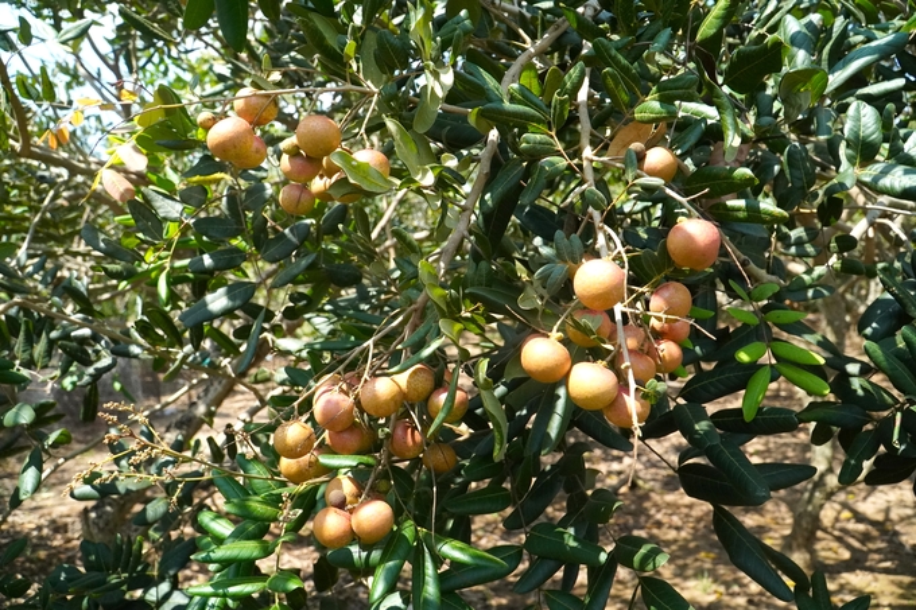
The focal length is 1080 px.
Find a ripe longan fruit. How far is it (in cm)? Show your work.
Pixel: (592, 385)
Edges: (569, 375), (616, 396)
Size in pixels = √((616 − 569)² + (396 − 375)²) = 51 px
True size ≈ 2.4 cm
Distance from the camera = focal length × true size ÷ size in pixels = 1080 × 2.4 ÷ 51 = 50.8 cm
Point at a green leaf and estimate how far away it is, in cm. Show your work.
Pixel: (748, 554)
Edges: (713, 508), (787, 601)
Size in pixels = √((787 − 713)² + (601 − 508)²) = 119 px
True size ≈ 7.3 cm
Distance from the camera = focal length × true size ÷ size in pixels = 1080 × 7.3 ÷ 119 = 66.3 cm
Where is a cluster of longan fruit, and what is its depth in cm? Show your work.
Pixel: (640, 342)
Edges: (570, 399), (713, 226)
Size in pixels = √((713 − 570)² + (399 − 226)²) = 224 px
True size ≈ 11.0 cm
Distance from the camera = focal length × true size ÷ size in pixels = 1080 × 11.0 ÷ 224 = 53.0 cm
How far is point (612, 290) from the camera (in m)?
0.494
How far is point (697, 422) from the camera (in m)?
0.619
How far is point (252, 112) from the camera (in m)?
0.600
